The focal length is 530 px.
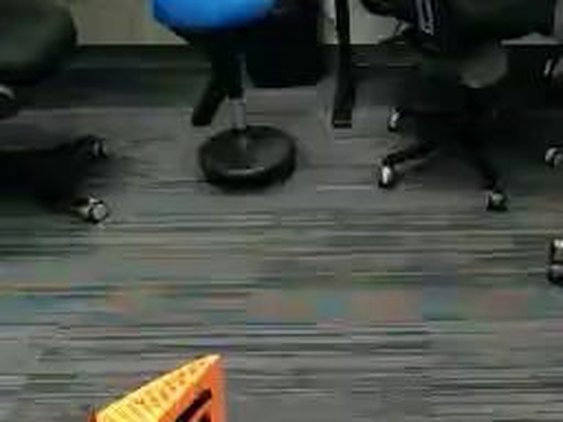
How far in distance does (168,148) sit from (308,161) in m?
0.53

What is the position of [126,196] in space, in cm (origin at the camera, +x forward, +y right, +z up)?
(185.9, -47.8, 4.1)

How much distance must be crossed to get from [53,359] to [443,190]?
117.1 centimetres

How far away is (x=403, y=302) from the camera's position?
4.290 ft

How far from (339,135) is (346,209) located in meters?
0.48

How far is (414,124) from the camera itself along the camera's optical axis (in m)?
2.02

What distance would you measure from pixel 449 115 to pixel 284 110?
26.93 inches

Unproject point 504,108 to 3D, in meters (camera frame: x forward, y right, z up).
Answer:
(2.063, 0.920, 0.434)

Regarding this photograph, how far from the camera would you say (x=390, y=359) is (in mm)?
1172

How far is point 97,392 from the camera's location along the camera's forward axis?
4.085 ft

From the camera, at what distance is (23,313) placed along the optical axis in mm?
1488

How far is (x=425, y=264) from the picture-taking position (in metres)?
1.41

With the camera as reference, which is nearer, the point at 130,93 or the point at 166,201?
the point at 166,201

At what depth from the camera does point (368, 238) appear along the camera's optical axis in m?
1.53

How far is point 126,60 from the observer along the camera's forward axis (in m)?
2.75

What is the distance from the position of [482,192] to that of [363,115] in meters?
0.68

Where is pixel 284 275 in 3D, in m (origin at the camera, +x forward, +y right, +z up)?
(1.456, 0.014, -0.177)

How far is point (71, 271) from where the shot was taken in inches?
62.87

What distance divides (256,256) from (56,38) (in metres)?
0.76
